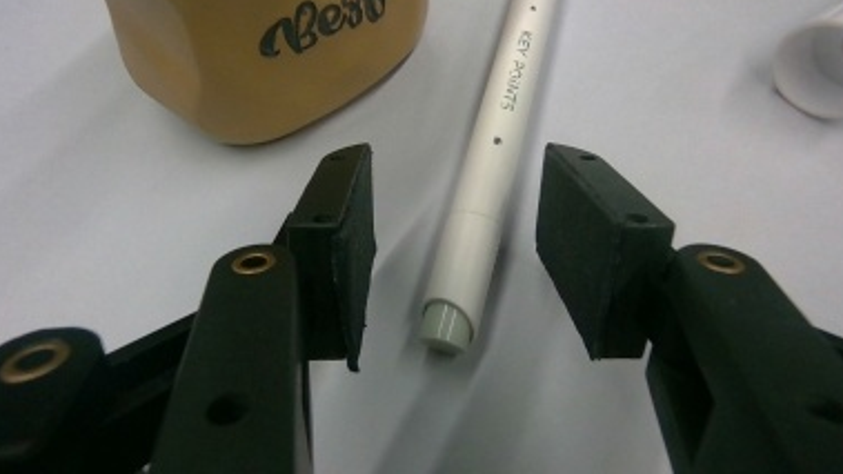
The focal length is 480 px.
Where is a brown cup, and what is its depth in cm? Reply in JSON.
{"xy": [261, 30], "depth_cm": 10.2}
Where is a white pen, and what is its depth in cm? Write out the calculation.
Location: (497, 150)
Edges: (472, 138), (522, 150)
Apparent span = √((522 − 472)² + (150 − 138)²) = 51 px
True span ≈ 1.3 cm
Depth = focal length × true span ÷ apparent span = 480 × 1.3 ÷ 51 = 12.2 cm
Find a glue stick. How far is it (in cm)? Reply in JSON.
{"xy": [839, 58], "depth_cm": 11.1}
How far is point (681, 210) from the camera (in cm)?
11.4
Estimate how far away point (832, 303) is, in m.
0.10
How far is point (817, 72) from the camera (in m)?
0.12
